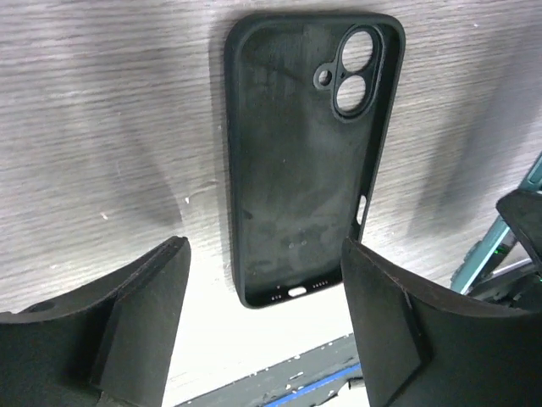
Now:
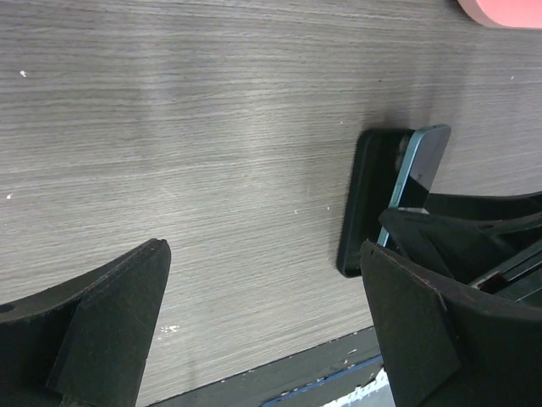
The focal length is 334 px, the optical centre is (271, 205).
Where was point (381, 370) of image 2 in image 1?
[344, 385]
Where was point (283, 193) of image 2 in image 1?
[51, 184]
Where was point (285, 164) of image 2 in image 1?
[24, 118]
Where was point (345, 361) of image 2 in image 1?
[288, 386]
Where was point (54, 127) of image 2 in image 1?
out of view
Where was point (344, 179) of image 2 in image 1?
[209, 140]
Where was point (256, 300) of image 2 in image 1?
hidden
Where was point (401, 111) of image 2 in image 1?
out of view
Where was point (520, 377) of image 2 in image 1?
on the gripper
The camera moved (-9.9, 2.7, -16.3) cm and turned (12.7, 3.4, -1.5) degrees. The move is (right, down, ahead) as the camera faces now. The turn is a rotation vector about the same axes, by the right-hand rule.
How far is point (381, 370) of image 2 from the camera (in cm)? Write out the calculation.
In image 1: (344, 385)
Lens distortion: small
With the camera's turn undone = (344, 385) rotated by (-12.7, -3.4, 1.5) degrees = (327, 494)
Parallax in y = 494 − 370 = 124 px
Pixels from centre = 494 − 205 = 289 px
Depth = (focal length × move down − pixels from centre × move ahead) / parallax = (334 × 2.7 − 289 × (-16.3)) / 124 = (901.8 − (-4710.7)) / 124 = 5612.5 / 124 = 45.3 cm
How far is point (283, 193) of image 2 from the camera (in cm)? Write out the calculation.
In image 1: (51, 184)
Lens distortion: small
With the camera's turn undone = (51, 184) rotated by (-12.7, -3.4, 1.5) degrees = (19, 253)
Parallax in x = 19 − 283 = -264 px
Pixels from centre = 19 − 271 = -252 px
Depth = (focal length × move right − pixels from centre × move ahead) / parallax = (334 × (-9.9) − (-252) × (-16.3)) / (-264) = (-3306.6 − 4107.6) / (-264) = -7414.2 / (-264) = 28.1 cm
